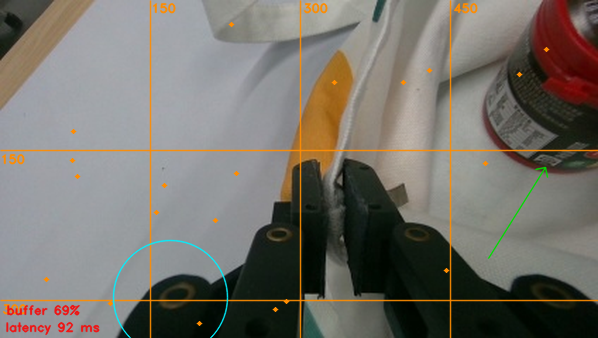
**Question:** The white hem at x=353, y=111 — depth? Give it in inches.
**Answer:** 4.1 inches.

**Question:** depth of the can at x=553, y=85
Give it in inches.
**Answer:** 4.1 inches.

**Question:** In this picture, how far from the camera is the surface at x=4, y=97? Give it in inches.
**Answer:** 11.7 inches.

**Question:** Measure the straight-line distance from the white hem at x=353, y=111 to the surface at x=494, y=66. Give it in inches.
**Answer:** 4.7 inches.

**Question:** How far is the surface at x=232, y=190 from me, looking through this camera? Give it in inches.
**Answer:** 7.4 inches.

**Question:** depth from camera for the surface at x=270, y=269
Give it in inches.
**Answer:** 2.4 inches.

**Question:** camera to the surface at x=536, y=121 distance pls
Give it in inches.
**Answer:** 4.8 inches.

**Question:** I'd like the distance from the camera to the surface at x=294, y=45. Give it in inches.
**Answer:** 8.4 inches.

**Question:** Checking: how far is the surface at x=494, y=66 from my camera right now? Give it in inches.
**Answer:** 6.7 inches.

